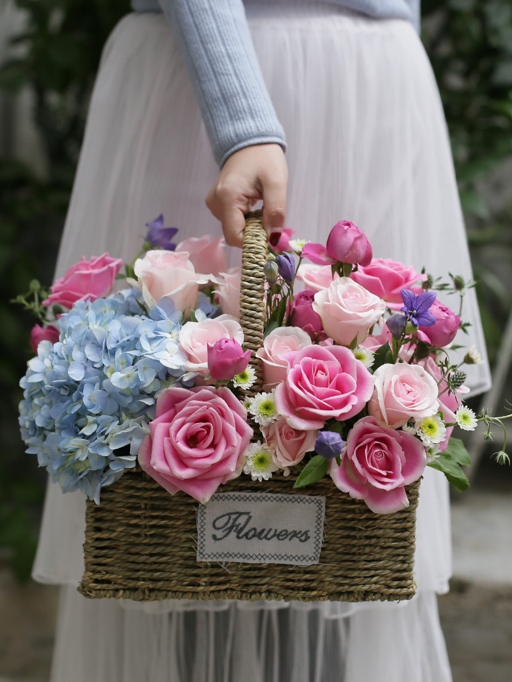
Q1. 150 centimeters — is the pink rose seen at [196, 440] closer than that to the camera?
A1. Yes.

